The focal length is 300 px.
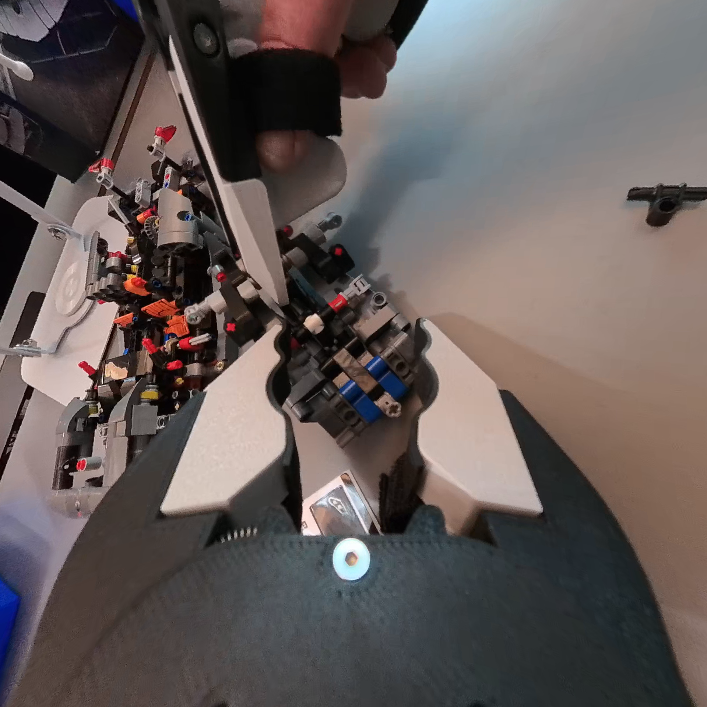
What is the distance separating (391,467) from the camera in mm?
145

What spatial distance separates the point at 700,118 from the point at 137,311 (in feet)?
1.018

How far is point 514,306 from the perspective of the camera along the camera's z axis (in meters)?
0.136

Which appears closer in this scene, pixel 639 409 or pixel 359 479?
pixel 639 409

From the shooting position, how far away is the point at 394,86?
19.4 cm

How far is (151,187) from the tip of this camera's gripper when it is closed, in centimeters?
23.8

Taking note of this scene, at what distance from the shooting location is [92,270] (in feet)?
0.735

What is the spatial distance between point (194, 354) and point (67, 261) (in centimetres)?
29.0

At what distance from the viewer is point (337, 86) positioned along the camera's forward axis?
4.44 inches

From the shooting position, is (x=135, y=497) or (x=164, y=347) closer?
(x=135, y=497)

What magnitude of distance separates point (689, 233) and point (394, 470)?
0.153 meters

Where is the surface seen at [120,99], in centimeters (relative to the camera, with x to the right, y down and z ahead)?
(-30.7, -33.4, 39.0)

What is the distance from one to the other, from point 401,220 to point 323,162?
5.6 cm

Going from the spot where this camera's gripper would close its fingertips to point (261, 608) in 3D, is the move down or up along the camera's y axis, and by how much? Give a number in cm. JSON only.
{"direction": "down", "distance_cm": 5.3}

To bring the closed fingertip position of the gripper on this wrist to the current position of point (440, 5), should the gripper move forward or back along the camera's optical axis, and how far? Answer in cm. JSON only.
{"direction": "forward", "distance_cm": 3.9}

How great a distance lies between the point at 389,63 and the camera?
13.9 centimetres

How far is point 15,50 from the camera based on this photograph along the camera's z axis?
1.014ft

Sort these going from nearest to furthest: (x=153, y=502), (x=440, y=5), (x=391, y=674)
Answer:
1. (x=391, y=674)
2. (x=153, y=502)
3. (x=440, y=5)

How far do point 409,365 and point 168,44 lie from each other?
0.484 ft

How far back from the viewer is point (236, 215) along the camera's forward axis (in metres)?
0.122

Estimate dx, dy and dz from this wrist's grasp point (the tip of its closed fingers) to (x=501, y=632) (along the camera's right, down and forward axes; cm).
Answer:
(2.1, 5.5, -11.0)

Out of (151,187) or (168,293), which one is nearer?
(168,293)

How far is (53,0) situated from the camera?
325 mm

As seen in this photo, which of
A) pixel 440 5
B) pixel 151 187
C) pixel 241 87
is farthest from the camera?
pixel 151 187

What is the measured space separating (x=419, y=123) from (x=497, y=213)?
8.3 centimetres

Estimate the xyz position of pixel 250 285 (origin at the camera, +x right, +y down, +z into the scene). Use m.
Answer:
(-0.055, -0.036, 0.159)

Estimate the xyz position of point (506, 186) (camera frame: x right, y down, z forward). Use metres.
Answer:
(0.077, -0.084, 0.149)
